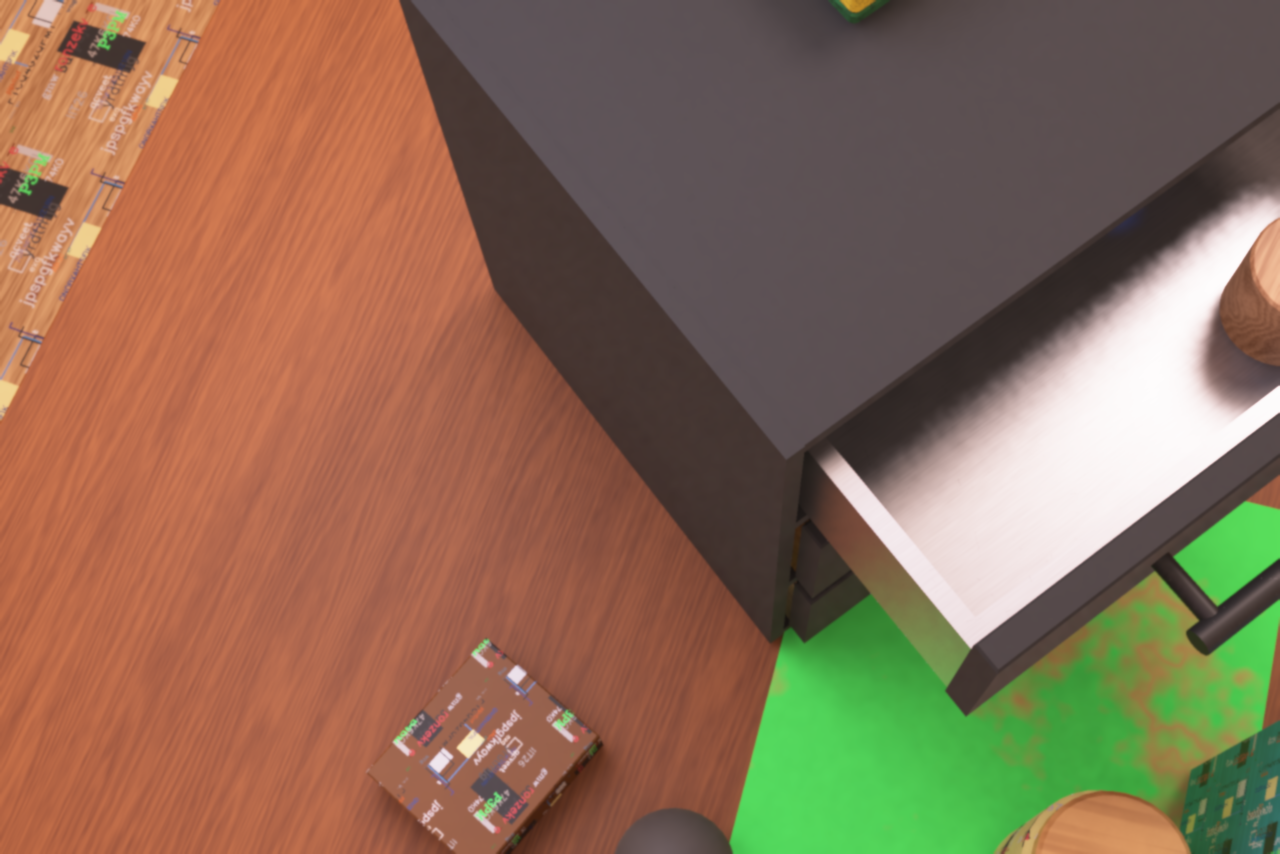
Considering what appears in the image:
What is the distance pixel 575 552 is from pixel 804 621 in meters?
0.133

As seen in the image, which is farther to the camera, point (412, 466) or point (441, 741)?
point (412, 466)

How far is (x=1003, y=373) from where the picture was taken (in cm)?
64.4

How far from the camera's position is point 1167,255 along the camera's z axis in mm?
658

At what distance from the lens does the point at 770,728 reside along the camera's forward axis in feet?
2.603

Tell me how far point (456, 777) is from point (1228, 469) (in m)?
0.388

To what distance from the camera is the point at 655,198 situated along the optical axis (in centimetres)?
58.1

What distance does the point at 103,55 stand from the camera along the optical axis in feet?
6.774

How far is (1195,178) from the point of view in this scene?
0.669 meters

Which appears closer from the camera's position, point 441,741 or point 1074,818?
point 1074,818

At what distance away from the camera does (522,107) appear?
0.596 m

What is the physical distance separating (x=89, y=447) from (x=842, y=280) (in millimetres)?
473

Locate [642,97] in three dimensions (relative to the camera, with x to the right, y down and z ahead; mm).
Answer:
(1, -120, 595)

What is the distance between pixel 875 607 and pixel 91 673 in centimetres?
39.4

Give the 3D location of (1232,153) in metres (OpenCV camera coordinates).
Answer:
(0.243, -0.112, 0.672)

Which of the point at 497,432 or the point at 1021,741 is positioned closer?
the point at 1021,741

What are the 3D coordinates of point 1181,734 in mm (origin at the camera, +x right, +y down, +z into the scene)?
(258, 147, 782)

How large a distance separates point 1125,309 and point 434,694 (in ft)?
1.245

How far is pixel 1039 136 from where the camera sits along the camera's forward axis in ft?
1.906

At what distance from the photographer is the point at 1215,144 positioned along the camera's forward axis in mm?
576

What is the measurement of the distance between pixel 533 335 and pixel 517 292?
0.046 metres

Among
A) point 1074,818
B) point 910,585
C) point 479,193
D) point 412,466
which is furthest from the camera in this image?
point 412,466

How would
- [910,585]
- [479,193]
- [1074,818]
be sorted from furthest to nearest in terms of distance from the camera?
[479,193], [1074,818], [910,585]
